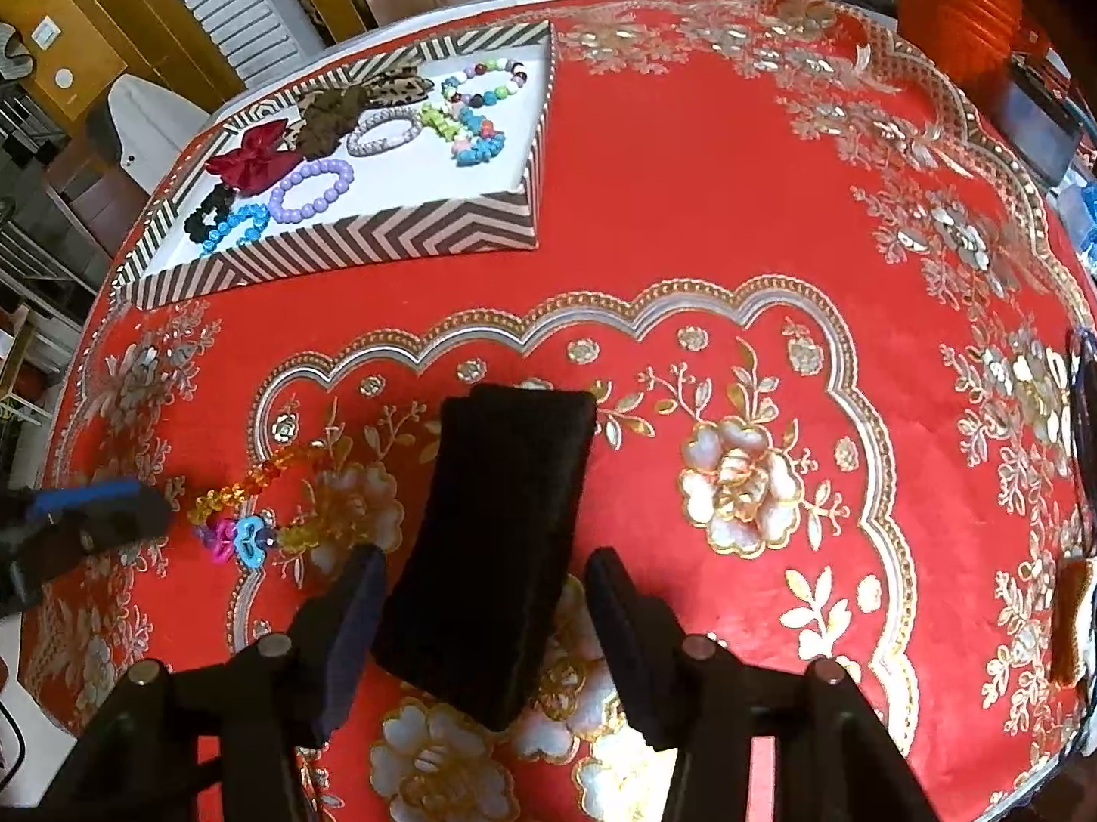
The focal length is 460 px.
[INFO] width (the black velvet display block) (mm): 48
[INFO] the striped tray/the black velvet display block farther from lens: striped tray
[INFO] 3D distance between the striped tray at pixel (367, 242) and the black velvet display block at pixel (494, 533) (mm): 155
